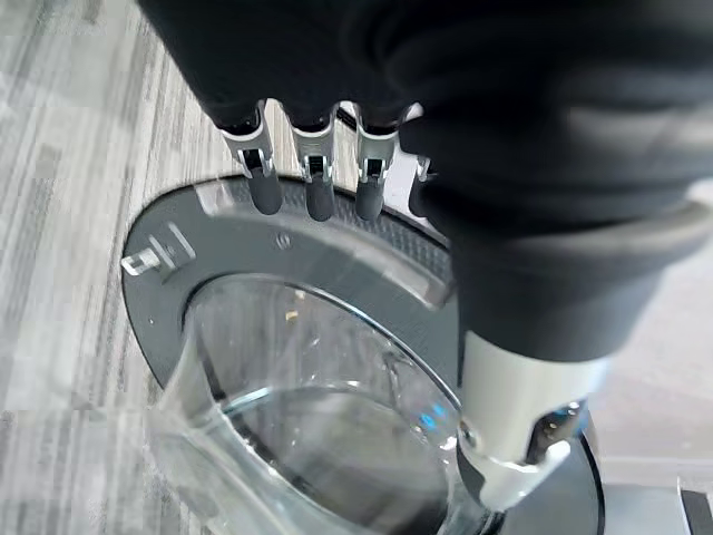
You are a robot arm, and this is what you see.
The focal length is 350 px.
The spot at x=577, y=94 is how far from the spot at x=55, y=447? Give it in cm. about 68 cm
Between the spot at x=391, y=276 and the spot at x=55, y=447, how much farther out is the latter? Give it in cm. about 29 cm
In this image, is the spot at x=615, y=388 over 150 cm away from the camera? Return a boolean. false
